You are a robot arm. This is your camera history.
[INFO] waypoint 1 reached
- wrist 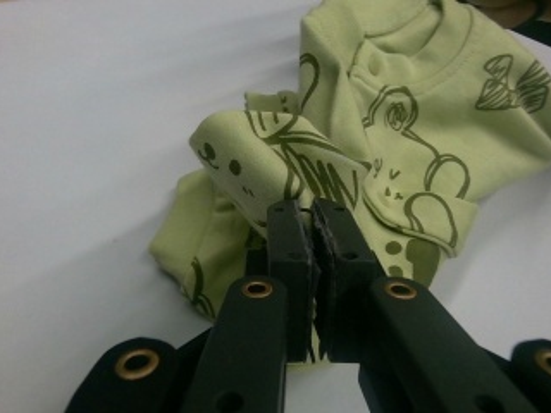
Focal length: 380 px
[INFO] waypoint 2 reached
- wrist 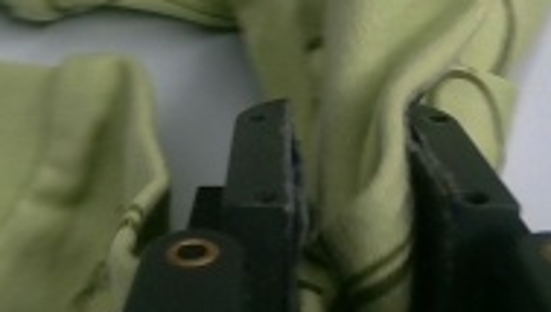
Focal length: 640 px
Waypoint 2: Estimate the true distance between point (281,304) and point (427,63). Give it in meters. 0.050
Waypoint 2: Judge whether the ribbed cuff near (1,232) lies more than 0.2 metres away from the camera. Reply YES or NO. NO
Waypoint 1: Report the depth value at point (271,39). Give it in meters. 0.344
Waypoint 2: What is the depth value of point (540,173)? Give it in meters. 0.192
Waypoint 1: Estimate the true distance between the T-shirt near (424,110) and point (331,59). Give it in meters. 0.060
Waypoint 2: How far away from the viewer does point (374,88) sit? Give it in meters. 0.105
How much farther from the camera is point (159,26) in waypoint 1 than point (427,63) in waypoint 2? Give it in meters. 0.211
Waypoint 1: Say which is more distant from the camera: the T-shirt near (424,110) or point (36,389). T-shirt near (424,110)
